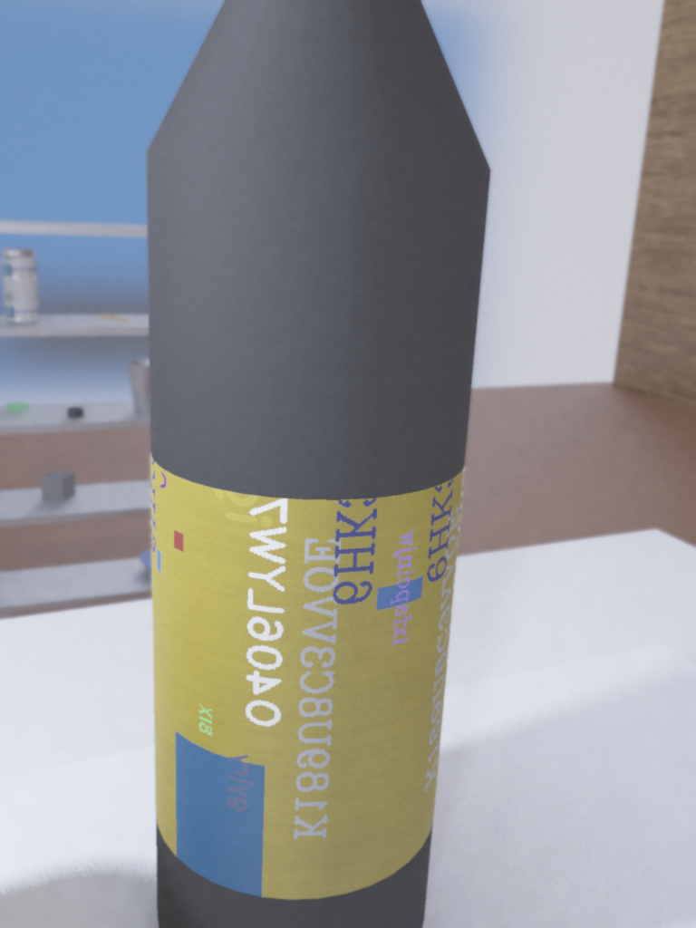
From where the picture was taken, the spot at (299, 364) is about 8 inches away.
Of the pair the spot at (459, 576) and the spot at (198, 579), the one farther out is the spot at (459, 576).
With the spot at (453, 668) set to zero depth, the spot at (507, 592) sits at 4 inches.
The distance from the camera to the spot at (371, 523) is 8 inches.
Measured in 3D, the distance from the spot at (507, 592) to the spot at (198, 579) is 14 inches.
